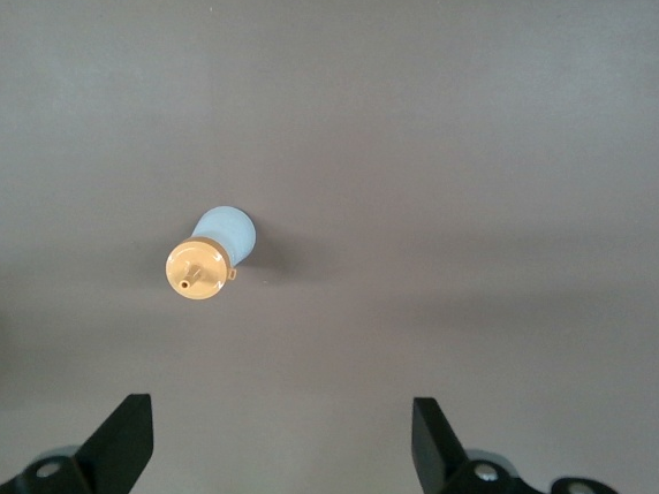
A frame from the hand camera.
So if I just push forward from here, do I pass within 0.047 m of the sauce bottle at <212, 257>? Nope.
Looking down the gripper's axis, how far ahead of the tips is the sauce bottle at <212, 257> in m? Roughly is fine. 0.22
